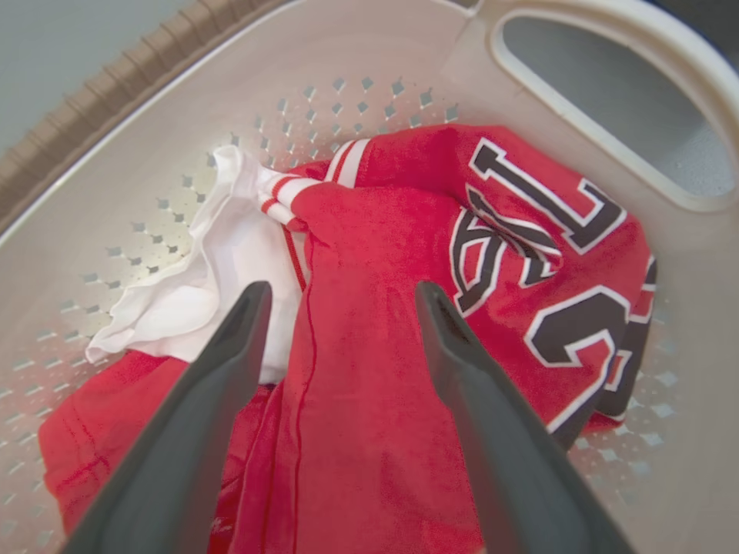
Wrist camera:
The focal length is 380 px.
Would you say the point at x=145, y=367 or the point at x=692, y=454 is farther from the camera? Answer in a sentence. In terms of distance to the camera, between the point at x=145, y=367 and the point at x=692, y=454 the larger belongs to the point at x=145, y=367.
I'm wondering how far the point at x=629, y=101 is from the point at x=157, y=45. Report lengths in cm. Round it. Answer in a sentence. The point at x=629, y=101 lies at a distance from the point at x=157, y=45 of about 35cm.
How far back from the lens is the point at x=509, y=201? Report lengths in cm. Round it. Answer in a sentence. Judging by eye, the point at x=509, y=201 is 15cm from the camera.
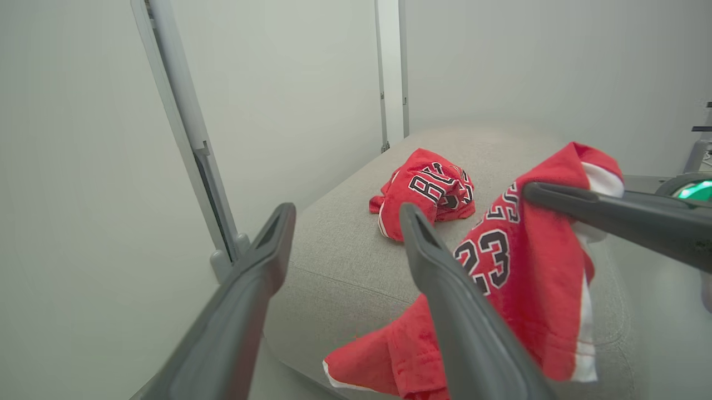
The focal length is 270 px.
Would you say the point at x=236, y=140 or the point at x=458, y=38 is farther from the camera? Answer in a sentence. In terms of distance to the camera, between the point at x=236, y=140 and the point at x=458, y=38 the larger belongs to the point at x=458, y=38.
I'm wondering how far the point at x=236, y=140 is from the point at x=113, y=214. Report lengths in cm. Round it. Answer in a sentence. The point at x=236, y=140 lies at a distance from the point at x=113, y=214 of about 31cm.
How far back from the lens is the point at x=113, y=214? Report lengths in cm. Round it. Answer in a sentence. Judging by eye, the point at x=113, y=214 is 47cm from the camera.
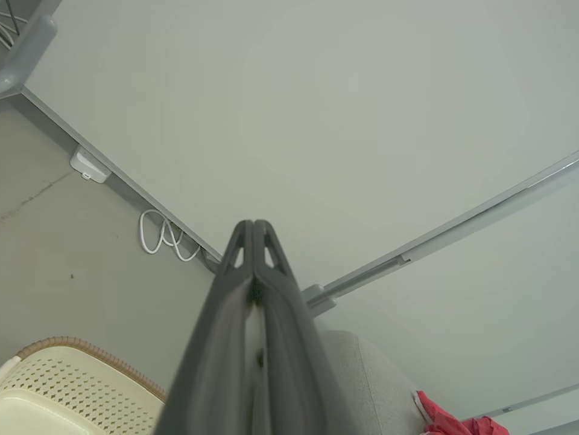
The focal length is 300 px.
Would you say the point at x=399, y=95 or the point at x=310, y=189 is farther from the camera? Answer in a sentence. In terms of distance to the camera, between the point at x=399, y=95 and the point at x=310, y=189 the larger belongs to the point at x=310, y=189.
I'm wondering how far the point at x=576, y=139 is from the point at x=153, y=178. Report lengths in cm. Round it. Answer in a sentence. The point at x=576, y=139 lies at a distance from the point at x=153, y=178 of about 103cm.
How far back from the lens is the point at x=576, y=139? Report lengths in cm. Round it. Answer in a sentence. Judging by eye, the point at x=576, y=139 is 72cm from the camera.
